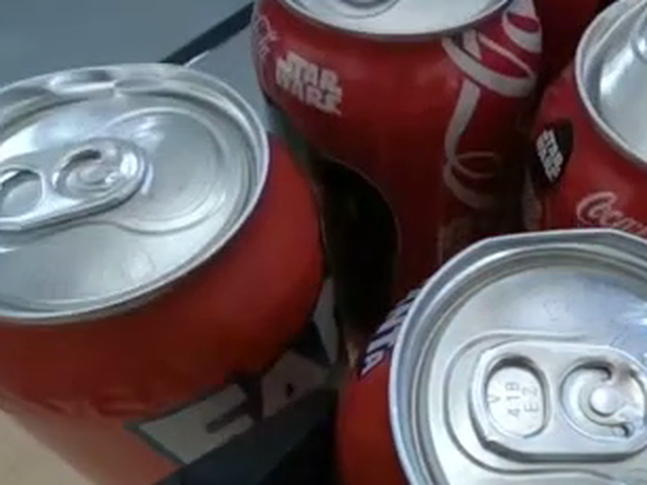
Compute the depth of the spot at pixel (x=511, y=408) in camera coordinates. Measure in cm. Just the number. 7.8
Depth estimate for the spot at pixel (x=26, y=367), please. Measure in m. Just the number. 0.107
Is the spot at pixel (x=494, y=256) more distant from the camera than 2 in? yes
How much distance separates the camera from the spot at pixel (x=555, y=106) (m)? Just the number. 0.125
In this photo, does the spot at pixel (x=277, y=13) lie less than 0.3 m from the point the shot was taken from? yes
